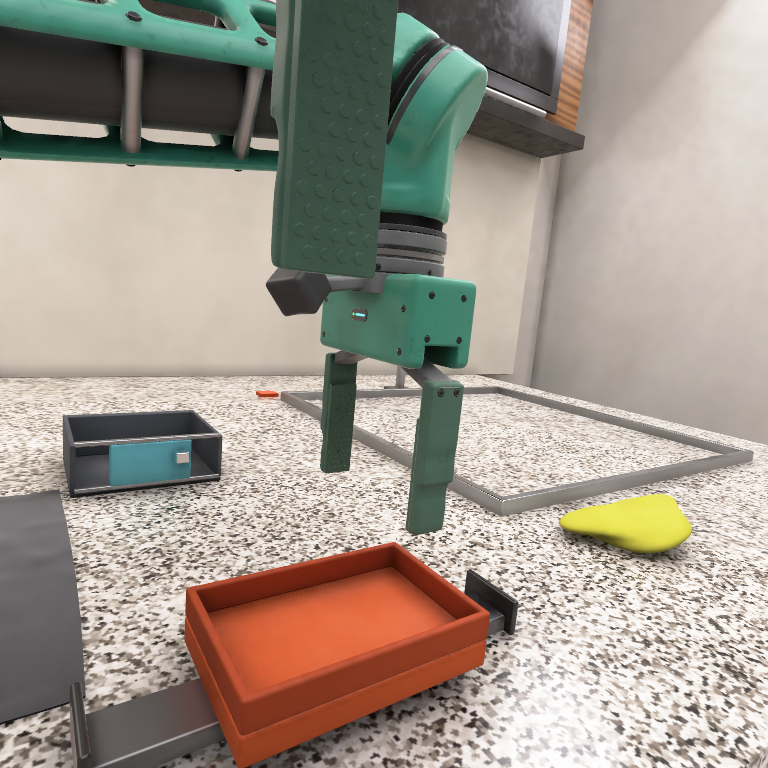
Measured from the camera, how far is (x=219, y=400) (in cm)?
102.5

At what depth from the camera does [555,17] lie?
4.891 ft

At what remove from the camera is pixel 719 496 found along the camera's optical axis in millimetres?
717

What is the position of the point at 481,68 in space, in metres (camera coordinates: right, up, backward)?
(0.055, 0.178, -0.298)

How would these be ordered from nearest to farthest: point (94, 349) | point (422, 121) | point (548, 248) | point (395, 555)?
1. point (422, 121)
2. point (395, 555)
3. point (94, 349)
4. point (548, 248)

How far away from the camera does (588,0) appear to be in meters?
1.574

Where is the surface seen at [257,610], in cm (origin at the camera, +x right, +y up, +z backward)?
(-7.7, -13.8, -32.1)

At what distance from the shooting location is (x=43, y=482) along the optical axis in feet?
1.830

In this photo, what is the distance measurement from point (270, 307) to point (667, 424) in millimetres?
983

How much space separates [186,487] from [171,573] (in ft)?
0.600

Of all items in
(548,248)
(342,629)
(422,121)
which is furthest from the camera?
(548,248)

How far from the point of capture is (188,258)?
1.201 metres

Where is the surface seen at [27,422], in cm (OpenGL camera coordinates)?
(-51.9, -5.6, -76.6)

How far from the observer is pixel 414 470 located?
0.309 metres

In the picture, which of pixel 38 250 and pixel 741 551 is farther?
pixel 38 250

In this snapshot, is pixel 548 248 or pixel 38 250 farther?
pixel 548 248

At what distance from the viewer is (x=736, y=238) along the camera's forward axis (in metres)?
1.455

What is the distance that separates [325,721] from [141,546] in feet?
0.855

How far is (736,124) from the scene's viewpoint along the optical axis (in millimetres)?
1451

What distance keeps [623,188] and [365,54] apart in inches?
74.39

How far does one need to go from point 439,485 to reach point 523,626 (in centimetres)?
15.0

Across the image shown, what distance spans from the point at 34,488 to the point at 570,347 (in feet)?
5.674
